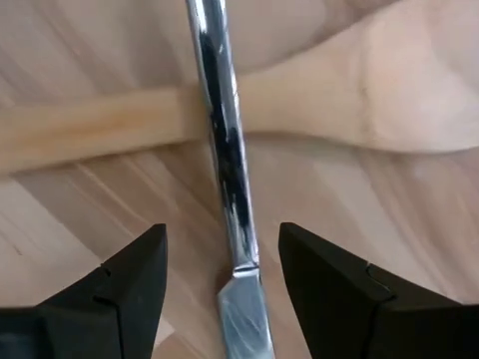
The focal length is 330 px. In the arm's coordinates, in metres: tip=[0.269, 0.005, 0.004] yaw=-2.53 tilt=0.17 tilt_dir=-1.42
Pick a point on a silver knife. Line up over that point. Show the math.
Silver knife: at (216, 150)
Going straight down, the gripper lands at: (225, 223)
Offset right in the picture: about -0.004 m
Offset up in the picture: about 0.027 m
Picture right, in the arm's axes = (cos(yaw), sin(yaw)) = (cos(-2.53), sin(-2.53)) = (-0.819, -0.574)
Picture up, in the arm's axes = (-sin(yaw), cos(yaw)) = (0.574, -0.819)
Move = offset right * picture right + offset up * picture up = -0.004 * (-0.819, -0.574) + 0.027 * (0.574, -0.819) = (0.019, -0.020) m
Target = tip + move = (0.269, 0.005) + (0.019, -0.020) = (0.288, -0.015) m
Distance to move = sqrt(0.019^2 + (-0.020)^2) = 0.028 m
Lined up to begin with (within 0.02 m)? 0.028 >= 0.02, so no
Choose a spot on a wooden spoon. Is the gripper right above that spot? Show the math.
Wooden spoon: at (171, 110)
Going straight down, the gripper lands at: (225, 223)
Offset right in the picture: about -0.019 m
Offset up in the picture: about 0.040 m
Picture right, in the arm's axes = (cos(yaw), sin(yaw)) = (cos(-2.53), sin(-2.53)) = (-0.819, -0.574)
Picture up, in the arm's axes = (-sin(yaw), cos(yaw)) = (0.574, -0.819)
Move = offset right * picture right + offset up * picture up = -0.019 * (-0.819, -0.574) + 0.040 * (0.574, -0.819) = (0.039, -0.022) m
Target = tip + move = (0.269, 0.005) + (0.039, -0.022) = (0.308, -0.017) m
Distance to move = sqrt(0.039^2 + (-0.022)^2) = 0.045 m
Lined up (within 0.02 m)? 0.045 >= 0.02, so no
